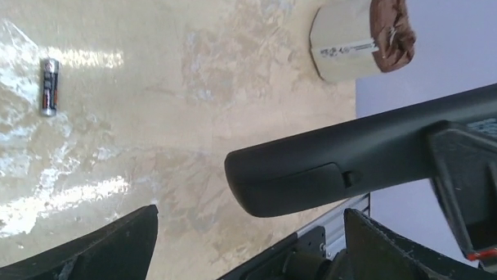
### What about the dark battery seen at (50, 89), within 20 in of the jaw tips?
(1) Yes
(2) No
1

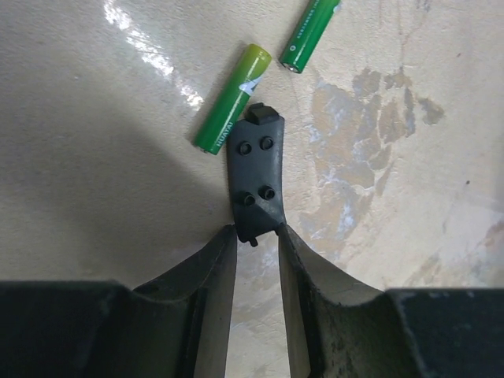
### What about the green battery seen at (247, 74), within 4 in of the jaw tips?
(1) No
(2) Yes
2

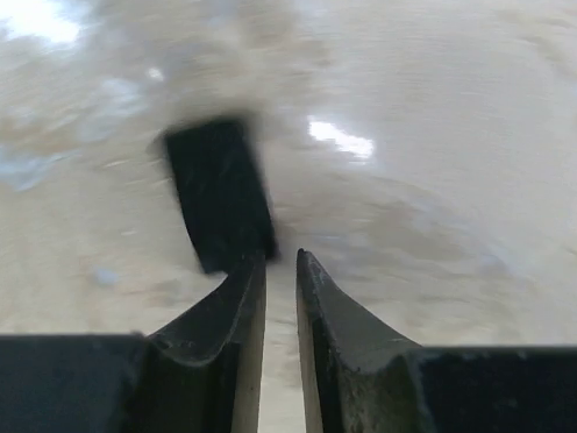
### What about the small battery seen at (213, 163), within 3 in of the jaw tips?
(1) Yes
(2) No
1

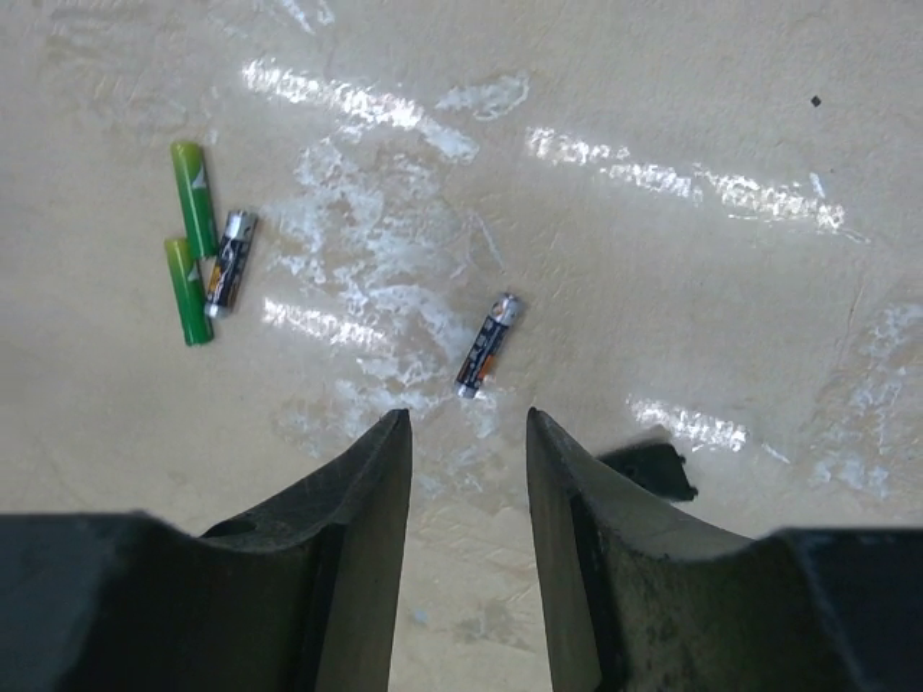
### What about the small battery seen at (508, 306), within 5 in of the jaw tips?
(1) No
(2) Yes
2

